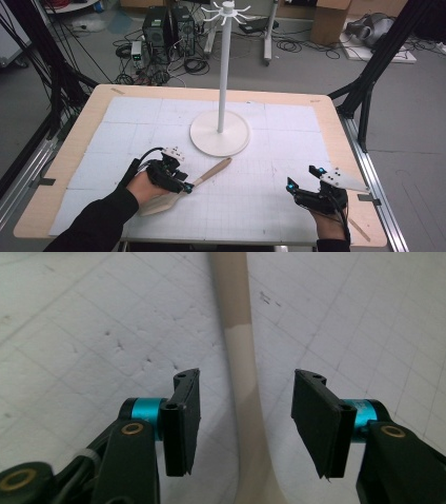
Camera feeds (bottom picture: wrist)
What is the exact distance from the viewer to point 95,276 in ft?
0.422

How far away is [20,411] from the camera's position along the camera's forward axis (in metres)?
0.104

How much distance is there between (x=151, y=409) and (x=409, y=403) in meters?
0.169

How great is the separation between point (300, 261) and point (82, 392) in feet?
0.530

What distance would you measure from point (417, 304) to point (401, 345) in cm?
4.6

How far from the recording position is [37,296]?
0.119 m

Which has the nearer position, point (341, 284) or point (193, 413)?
point (193, 413)

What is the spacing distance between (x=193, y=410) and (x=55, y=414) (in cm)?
7.0

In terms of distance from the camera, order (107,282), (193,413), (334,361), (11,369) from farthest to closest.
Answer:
(334,361) → (107,282) → (11,369) → (193,413)

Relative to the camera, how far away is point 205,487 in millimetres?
113

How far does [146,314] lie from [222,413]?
2.70 inches

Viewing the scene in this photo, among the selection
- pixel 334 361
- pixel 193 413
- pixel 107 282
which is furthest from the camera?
pixel 334 361

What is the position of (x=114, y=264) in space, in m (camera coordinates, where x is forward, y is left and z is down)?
(0.133, 0.062, -0.065)

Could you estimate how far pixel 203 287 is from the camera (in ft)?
0.468

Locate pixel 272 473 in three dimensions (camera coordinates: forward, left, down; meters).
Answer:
(0.122, -0.026, 0.050)

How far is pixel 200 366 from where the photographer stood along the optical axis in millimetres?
129

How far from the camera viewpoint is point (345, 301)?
167 millimetres

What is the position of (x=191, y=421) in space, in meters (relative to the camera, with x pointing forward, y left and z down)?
(0.079, 0.011, 0.014)

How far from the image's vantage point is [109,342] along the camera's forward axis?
0.121m

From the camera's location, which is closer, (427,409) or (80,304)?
(80,304)

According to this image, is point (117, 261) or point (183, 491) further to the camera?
point (117, 261)

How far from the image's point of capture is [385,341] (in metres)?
0.166

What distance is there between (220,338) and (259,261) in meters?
0.066
